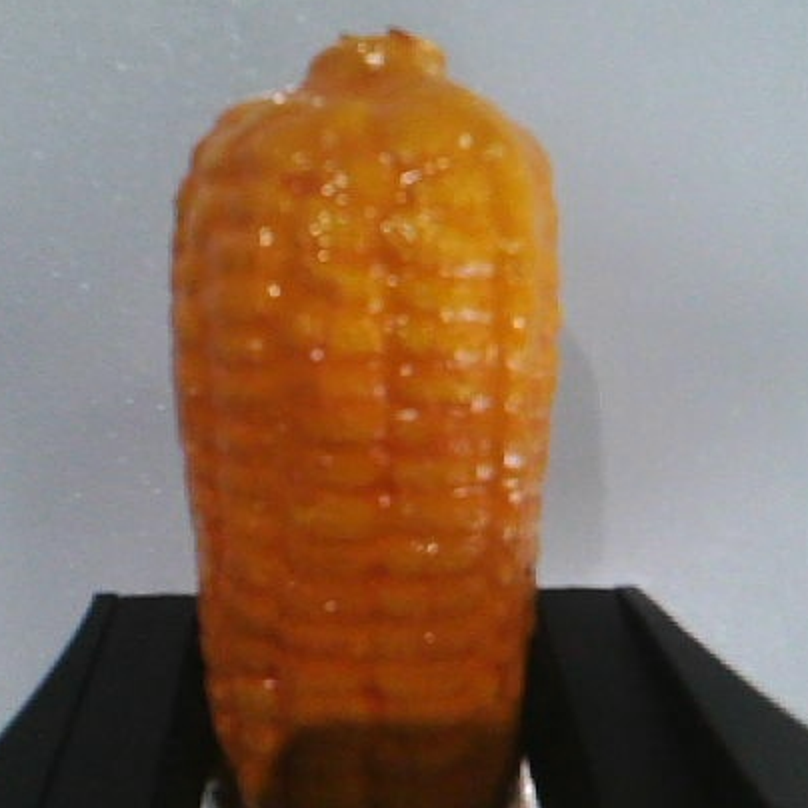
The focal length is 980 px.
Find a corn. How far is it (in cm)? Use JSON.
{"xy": [365, 275], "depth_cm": 8.6}
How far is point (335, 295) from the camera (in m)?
0.086
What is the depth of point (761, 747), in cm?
7.9
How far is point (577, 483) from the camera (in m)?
0.146
